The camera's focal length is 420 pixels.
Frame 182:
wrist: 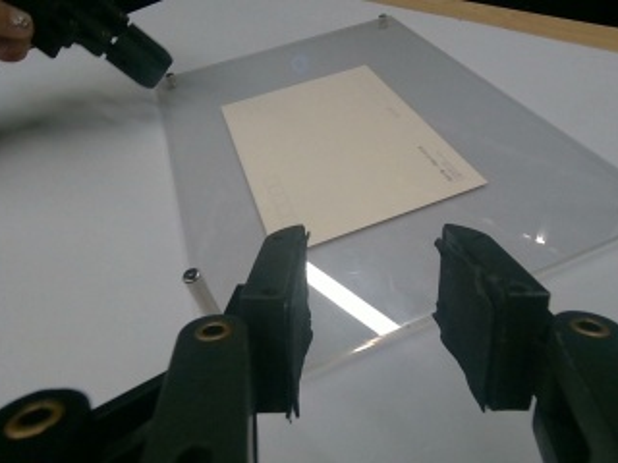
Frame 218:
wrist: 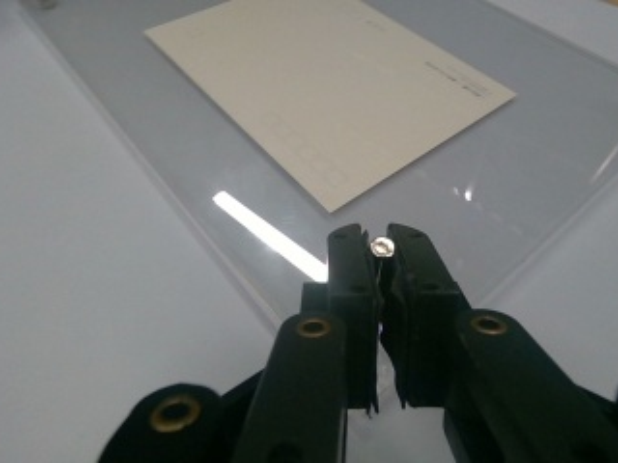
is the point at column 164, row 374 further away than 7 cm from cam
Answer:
Yes
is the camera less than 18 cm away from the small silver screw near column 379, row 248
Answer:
Yes
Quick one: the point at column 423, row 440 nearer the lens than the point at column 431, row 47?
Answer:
Yes
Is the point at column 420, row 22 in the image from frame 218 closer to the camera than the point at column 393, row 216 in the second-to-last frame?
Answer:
No
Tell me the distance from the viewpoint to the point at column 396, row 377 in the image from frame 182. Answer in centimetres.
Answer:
17.5
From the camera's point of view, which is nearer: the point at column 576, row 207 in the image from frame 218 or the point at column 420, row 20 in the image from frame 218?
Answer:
point at column 576, row 207 in the image from frame 218
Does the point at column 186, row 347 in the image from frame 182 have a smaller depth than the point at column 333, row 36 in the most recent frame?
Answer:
Yes
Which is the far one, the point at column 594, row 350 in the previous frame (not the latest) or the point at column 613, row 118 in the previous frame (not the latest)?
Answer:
point at column 613, row 118 in the previous frame (not the latest)
